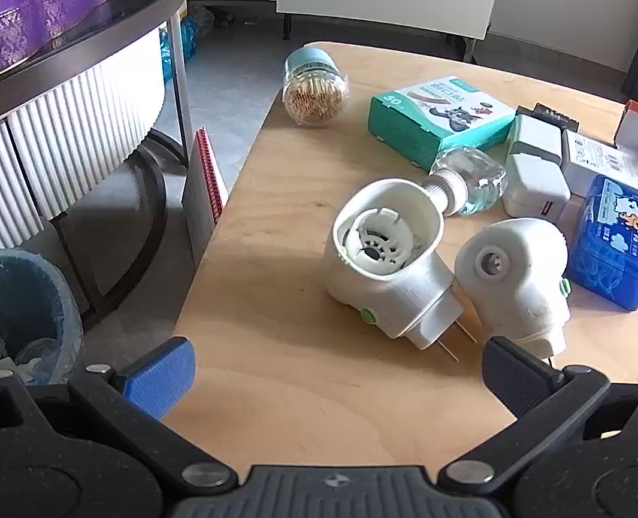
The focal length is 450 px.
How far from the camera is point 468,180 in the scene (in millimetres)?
258

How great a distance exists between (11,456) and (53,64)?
0.374 m

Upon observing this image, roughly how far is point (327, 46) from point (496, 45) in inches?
54.56

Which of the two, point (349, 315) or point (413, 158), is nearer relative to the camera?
point (349, 315)

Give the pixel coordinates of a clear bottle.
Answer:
(468, 184)

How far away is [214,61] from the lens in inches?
50.26

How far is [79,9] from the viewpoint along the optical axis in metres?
0.350

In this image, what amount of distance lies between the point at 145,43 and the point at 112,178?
0.396m

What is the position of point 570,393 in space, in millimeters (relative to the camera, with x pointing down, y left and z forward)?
(29, -53, 81)

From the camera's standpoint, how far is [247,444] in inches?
6.73

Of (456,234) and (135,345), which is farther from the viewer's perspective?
(135,345)

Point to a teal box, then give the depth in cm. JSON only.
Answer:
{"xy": [438, 121], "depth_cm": 29.1}

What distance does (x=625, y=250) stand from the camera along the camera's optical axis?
0.208 meters

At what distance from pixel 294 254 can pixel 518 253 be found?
12.1 cm

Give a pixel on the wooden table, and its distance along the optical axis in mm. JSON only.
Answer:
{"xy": [283, 387], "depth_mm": 190}

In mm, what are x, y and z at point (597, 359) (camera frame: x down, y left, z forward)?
(55, -147, 201)

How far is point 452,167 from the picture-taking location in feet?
0.861

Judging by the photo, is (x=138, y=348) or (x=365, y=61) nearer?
(x=365, y=61)

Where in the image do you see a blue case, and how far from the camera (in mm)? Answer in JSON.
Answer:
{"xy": [618, 259], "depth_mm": 209}

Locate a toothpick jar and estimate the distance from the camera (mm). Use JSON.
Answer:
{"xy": [316, 94], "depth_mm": 313}

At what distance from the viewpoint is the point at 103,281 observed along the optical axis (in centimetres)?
67.7

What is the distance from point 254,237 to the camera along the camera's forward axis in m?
0.251
